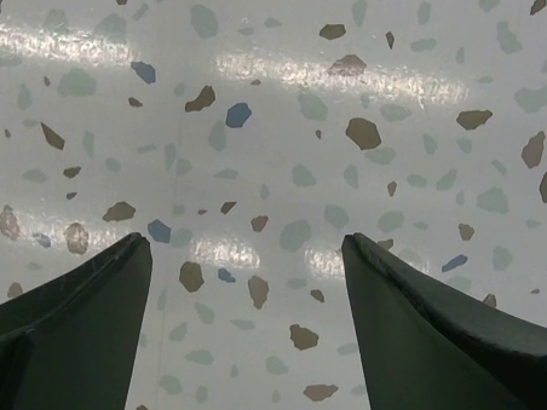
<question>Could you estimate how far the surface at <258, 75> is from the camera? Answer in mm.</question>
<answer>I'd estimate 260 mm.</answer>
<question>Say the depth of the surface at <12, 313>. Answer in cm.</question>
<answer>About 8.2 cm from the camera.</answer>
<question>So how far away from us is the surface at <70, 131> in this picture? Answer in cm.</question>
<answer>I'd say 26.3 cm.</answer>
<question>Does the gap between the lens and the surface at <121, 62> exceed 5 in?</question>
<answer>Yes.</answer>
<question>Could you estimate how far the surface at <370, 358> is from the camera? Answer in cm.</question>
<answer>It's about 12.2 cm away.</answer>
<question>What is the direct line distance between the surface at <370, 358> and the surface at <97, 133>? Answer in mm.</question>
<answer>204 mm or so.</answer>
